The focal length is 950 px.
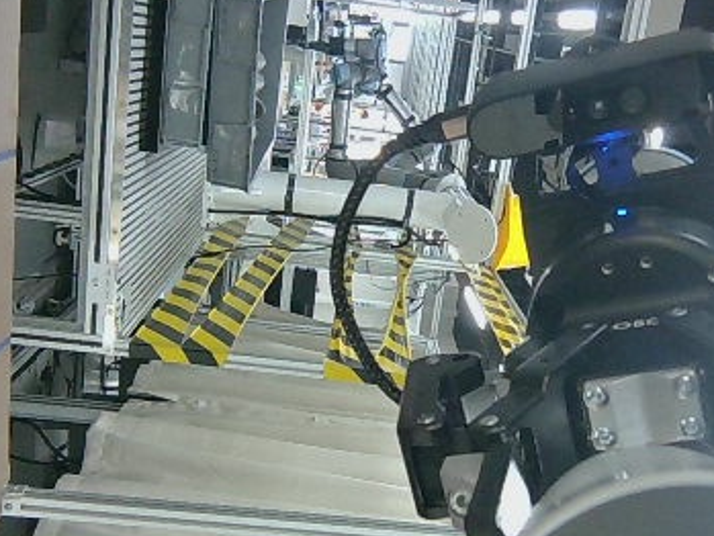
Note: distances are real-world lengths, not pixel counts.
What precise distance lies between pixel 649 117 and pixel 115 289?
170.5cm

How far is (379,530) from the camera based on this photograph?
1.521 m

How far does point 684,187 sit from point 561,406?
0.096 m

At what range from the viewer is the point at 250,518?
146.1 cm

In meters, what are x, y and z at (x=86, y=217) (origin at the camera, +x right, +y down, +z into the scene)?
(-0.507, -0.093, 1.834)

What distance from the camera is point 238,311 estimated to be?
7.550 feet

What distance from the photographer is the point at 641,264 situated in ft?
0.905

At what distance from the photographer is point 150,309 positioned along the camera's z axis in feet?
7.648

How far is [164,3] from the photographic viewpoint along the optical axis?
197.8 cm

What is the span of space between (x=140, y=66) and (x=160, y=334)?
56.6 cm

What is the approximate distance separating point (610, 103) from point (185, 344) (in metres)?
1.822

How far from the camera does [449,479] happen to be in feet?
0.850

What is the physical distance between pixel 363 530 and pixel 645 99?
51.46 inches

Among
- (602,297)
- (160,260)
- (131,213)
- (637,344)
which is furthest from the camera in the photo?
(160,260)

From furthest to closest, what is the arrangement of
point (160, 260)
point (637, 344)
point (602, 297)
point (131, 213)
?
point (160, 260) → point (131, 213) → point (602, 297) → point (637, 344)

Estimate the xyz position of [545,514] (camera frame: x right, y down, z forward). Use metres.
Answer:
(0.034, 0.045, 0.170)

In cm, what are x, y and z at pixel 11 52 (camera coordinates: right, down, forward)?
(-40.6, -25.3, 116.1)

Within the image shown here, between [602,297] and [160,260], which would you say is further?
[160,260]

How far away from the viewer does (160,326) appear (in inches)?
83.94

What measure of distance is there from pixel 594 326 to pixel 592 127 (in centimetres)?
6.6

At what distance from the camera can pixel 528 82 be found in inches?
12.00
